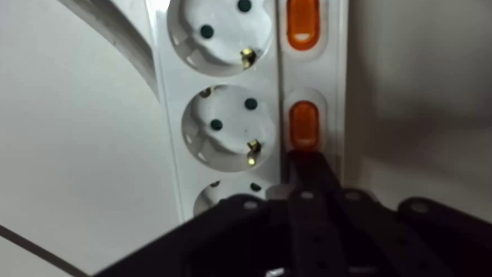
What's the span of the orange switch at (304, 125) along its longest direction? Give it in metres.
0.021 m

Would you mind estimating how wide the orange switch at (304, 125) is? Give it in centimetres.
1.2 cm

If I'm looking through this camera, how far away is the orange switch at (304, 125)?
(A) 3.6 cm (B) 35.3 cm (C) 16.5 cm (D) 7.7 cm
(C)

